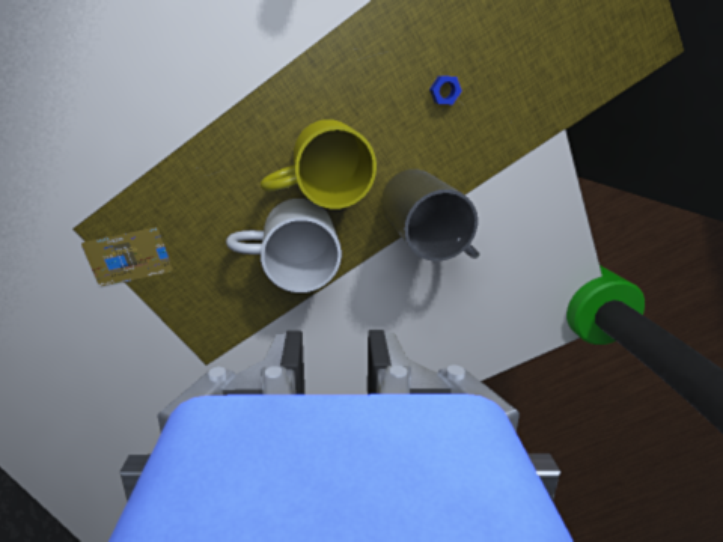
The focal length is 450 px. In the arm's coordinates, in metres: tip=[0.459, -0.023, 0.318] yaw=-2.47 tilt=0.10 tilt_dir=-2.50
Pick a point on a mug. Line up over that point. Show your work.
Mug: at (329, 166)
Where the gripper would land: (302, 186)
Gap right in the picture: about 0.031 m
Gap up in the picture: about 0.004 m
Picture right, in the arm's axes = (cos(yaw), sin(yaw)) = (cos(-2.47), sin(-2.47)) = (-0.783, -0.622)
Picture up, in the arm's axes = (-sin(yaw), cos(yaw)) = (0.622, -0.783)
Move = gap right * picture right + gap up * picture up = 0.031 * (-0.783, -0.622) + 0.004 * (0.622, -0.783) = (-0.022, -0.022) m
New position = tip + move = (0.459, -0.023) + (-0.022, -0.022) = (0.437, -0.045) m
Length of the move = sqrt((-0.022)^2 + (-0.022)^2) = 0.031 m
Lined up already (within 0.02 m)? 0.031 >= 0.02, so no
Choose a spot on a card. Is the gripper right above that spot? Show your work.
Card: at (127, 256)
Where the gripper would land: (302, 186)
Gap right in the picture: about -0.196 m
Gap up in the picture: about -0.087 m
Picture right, in the arm's axes = (cos(yaw), sin(yaw)) = (cos(-2.47), sin(-2.47)) = (-0.783, -0.622)
Picture up, in the arm's axes = (-sin(yaw), cos(yaw)) = (0.622, -0.783)
Move = gap right * picture right + gap up * picture up = -0.196 * (-0.783, -0.622) + (-0.087) * (0.622, -0.783) = (0.099, 0.190) m
New position = tip + move = (0.459, -0.023) + (0.099, 0.190) = (0.558, 0.167) m
Length of the move = sqrt(0.099^2 + 0.190^2) = 0.214 m
Lined up (within 0.02 m)? 0.214 >= 0.02, so no
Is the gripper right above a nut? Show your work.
Nut: at (454, 89)
Where the gripper would land: (302, 186)
Gap right in the picture: about 0.159 m
Gap up in the picture: about 0.076 m
Picture right, in the arm's axes = (cos(yaw), sin(yaw)) = (cos(-2.47), sin(-2.47)) = (-0.783, -0.622)
Picture up, in the arm's axes = (-sin(yaw), cos(yaw)) = (0.622, -0.783)
Move = gap right * picture right + gap up * picture up = 0.159 * (-0.783, -0.622) + 0.076 * (0.622, -0.783) = (-0.077, -0.158) m
New position = tip + move = (0.459, -0.023) + (-0.077, -0.158) = (0.382, -0.181) m
Length of the move = sqrt((-0.077)^2 + (-0.158)^2) = 0.176 m
Lined up (within 0.02 m)? 0.176 >= 0.02, so no
